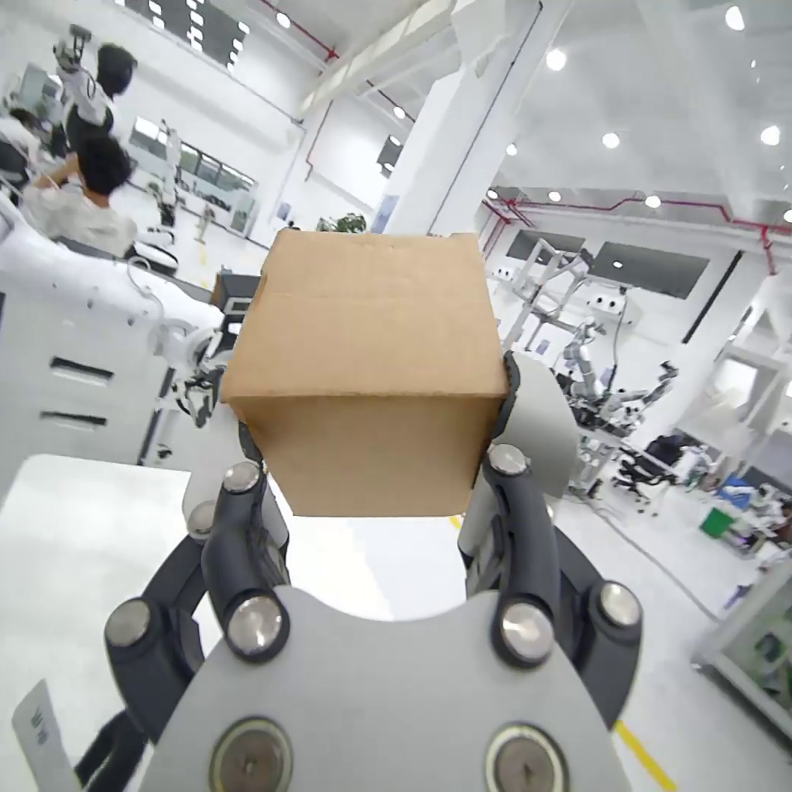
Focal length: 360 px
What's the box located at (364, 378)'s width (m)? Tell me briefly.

Measured across, the box located at (364, 378) comes to 0.078 metres.

